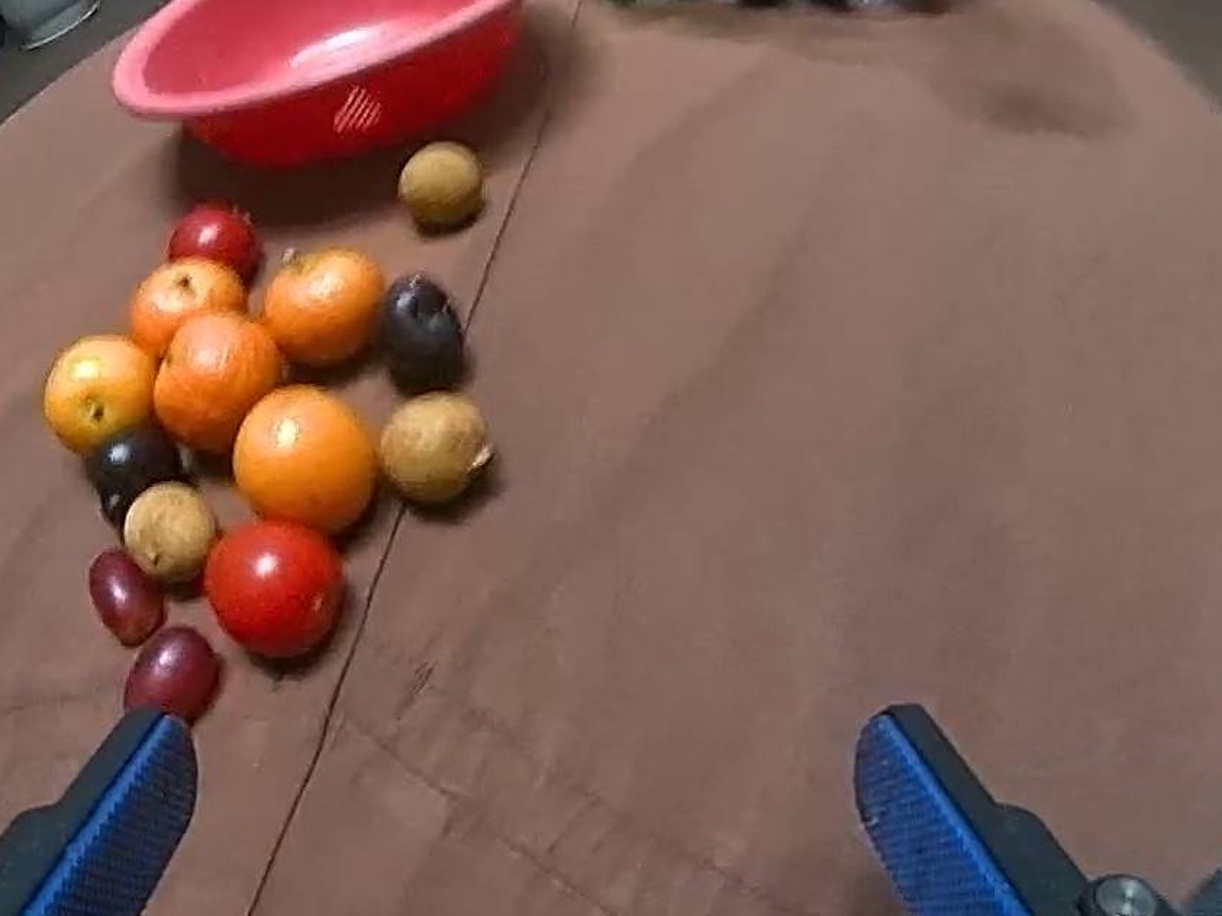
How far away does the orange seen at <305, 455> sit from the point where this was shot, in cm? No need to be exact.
21 centimetres.
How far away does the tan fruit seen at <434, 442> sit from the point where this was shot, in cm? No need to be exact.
21 centimetres.
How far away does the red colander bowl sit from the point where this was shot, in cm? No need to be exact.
27 centimetres.
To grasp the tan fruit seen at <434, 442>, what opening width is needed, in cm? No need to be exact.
3 centimetres.
